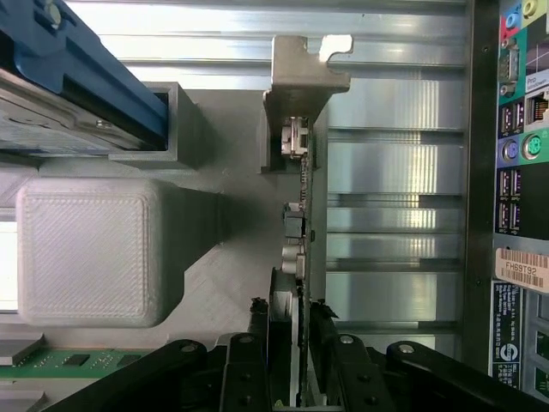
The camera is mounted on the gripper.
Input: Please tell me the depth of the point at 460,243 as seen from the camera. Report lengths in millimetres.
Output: About 204 mm
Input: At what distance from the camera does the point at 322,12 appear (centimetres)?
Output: About 20.5 cm
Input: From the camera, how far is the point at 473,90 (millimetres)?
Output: About 191 mm
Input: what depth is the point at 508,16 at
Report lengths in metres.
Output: About 0.181 m
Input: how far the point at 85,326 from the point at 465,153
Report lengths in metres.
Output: About 0.209 m
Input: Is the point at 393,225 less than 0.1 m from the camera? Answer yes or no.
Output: No
